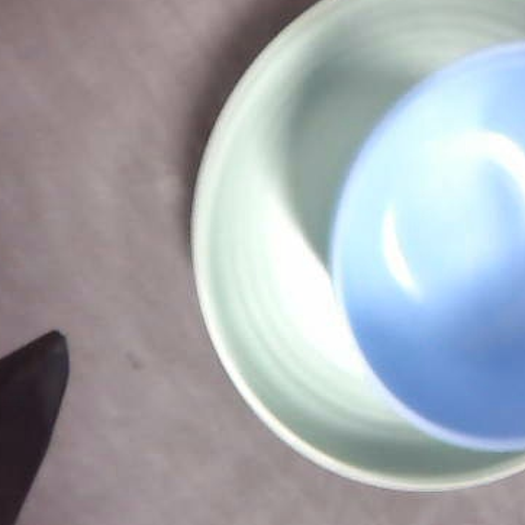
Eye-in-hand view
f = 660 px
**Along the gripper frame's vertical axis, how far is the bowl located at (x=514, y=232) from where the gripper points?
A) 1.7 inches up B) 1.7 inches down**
B)

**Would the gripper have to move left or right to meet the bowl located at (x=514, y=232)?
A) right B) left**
A)

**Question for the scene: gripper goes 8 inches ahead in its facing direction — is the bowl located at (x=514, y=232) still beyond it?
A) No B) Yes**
A)

